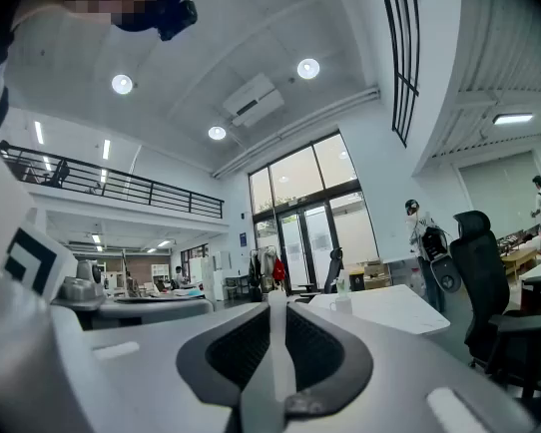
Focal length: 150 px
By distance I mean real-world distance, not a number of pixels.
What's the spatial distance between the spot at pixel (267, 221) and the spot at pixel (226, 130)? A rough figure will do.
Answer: 3.2m.
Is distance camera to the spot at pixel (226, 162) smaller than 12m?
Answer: Yes.
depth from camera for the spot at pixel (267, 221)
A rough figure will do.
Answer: 4.8m.
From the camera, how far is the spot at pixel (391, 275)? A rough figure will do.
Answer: 2.2m.
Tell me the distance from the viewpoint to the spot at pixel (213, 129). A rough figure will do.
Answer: 3.9m.
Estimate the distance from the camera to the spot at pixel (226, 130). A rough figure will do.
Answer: 4.3m.
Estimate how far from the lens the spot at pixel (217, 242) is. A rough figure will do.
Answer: 5.6m.
